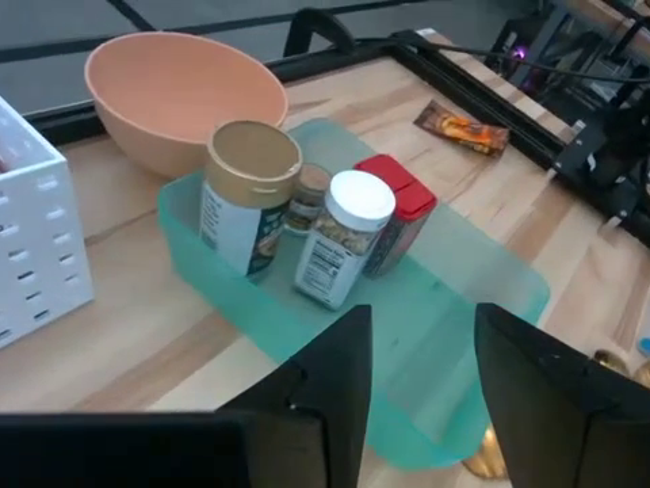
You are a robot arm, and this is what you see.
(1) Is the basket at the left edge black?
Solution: No, the basket at the left edge is white.
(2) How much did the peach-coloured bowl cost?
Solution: Can't tell from the photo.
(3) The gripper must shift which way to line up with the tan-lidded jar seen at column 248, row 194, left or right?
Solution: Left.
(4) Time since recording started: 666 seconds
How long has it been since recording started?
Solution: It has been 666 seconds since recording started.
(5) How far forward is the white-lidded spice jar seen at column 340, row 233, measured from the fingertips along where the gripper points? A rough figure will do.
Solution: 177 millimetres.
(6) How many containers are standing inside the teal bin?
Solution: There are four containers standing in the teal bin.
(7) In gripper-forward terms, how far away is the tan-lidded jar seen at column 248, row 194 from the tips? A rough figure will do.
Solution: 160 millimetres.
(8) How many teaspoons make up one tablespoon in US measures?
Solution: One US tablespoon equals three teaspoons.
